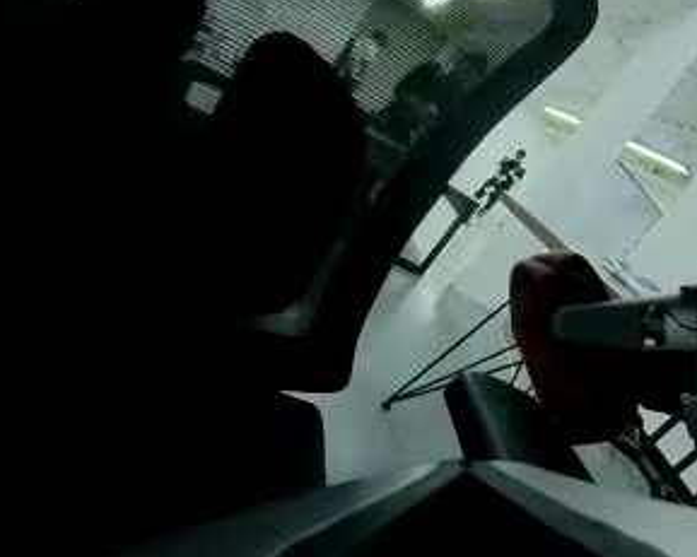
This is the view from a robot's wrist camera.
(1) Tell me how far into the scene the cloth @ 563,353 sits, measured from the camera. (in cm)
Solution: It's 22.4 centimeters away.
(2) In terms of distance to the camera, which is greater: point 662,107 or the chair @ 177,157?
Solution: It's point 662,107.
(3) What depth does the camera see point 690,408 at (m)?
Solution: The camera is 0.142 meters from point 690,408.
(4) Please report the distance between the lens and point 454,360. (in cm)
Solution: Point 454,360 sits about 151.0 centimeters away.
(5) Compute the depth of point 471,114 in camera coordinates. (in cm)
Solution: Its depth is about 31.0 centimeters.
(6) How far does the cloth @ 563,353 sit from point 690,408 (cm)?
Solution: The distance is about 9.6 centimeters.
